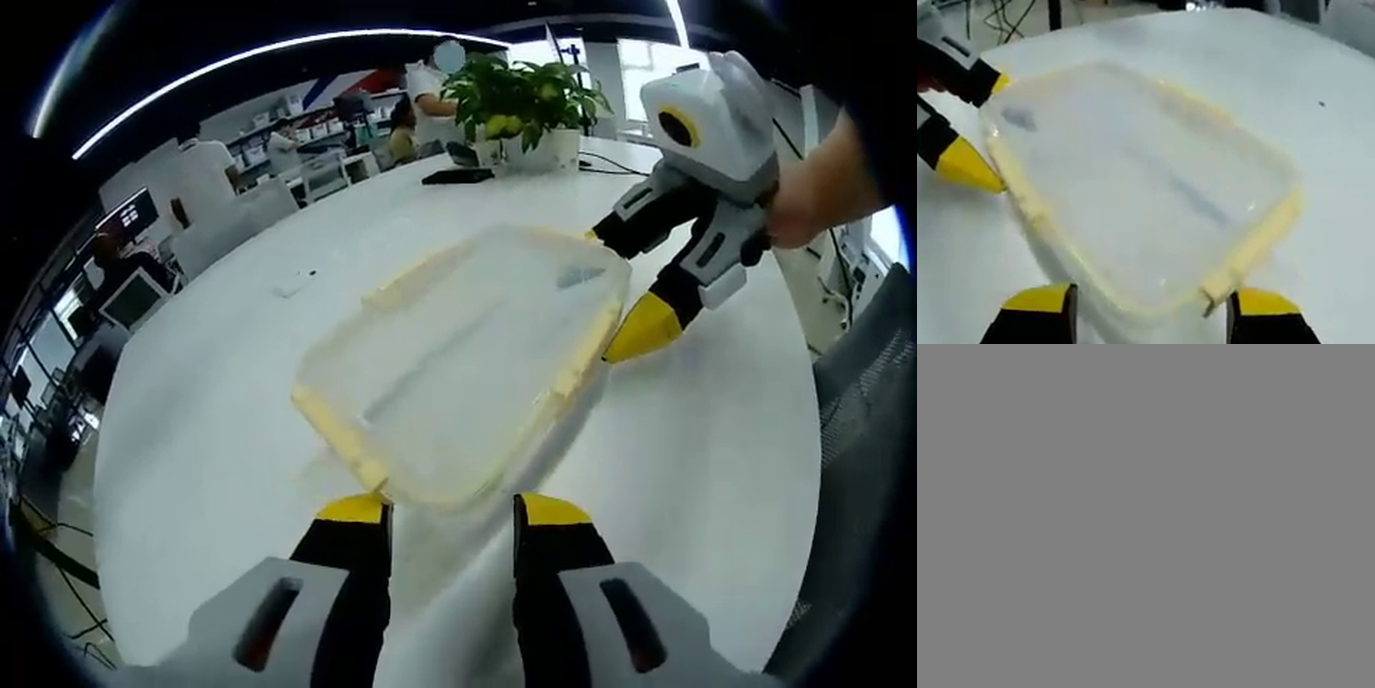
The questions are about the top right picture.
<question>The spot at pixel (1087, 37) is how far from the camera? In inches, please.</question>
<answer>19.7 inches</answer>
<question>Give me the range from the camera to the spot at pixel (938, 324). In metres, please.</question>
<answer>0.121 metres</answer>
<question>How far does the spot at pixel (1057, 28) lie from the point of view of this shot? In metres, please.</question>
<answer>0.740 metres</answer>
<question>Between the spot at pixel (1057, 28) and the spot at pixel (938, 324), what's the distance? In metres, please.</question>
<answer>0.808 metres</answer>
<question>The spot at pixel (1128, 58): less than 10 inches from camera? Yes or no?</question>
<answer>no</answer>
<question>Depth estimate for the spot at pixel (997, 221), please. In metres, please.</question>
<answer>0.181 metres</answer>
